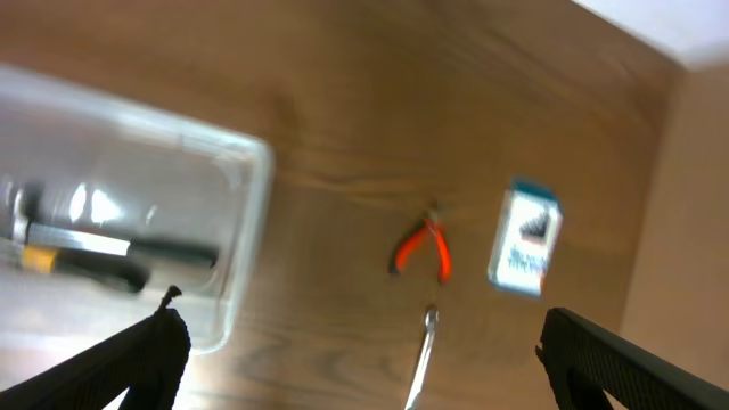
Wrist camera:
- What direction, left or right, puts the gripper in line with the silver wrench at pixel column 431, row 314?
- That's right.
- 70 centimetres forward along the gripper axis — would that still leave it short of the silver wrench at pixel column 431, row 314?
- no
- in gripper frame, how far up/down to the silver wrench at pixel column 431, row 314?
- It's 26.1 centimetres down.
